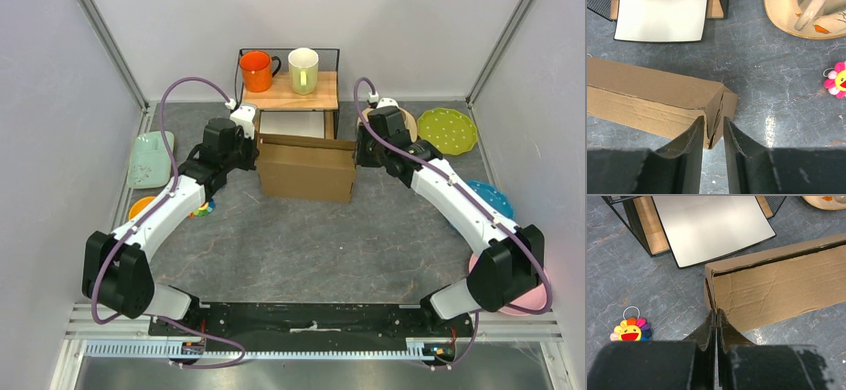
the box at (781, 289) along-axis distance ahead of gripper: 21 millimeters.
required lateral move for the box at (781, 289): Right.
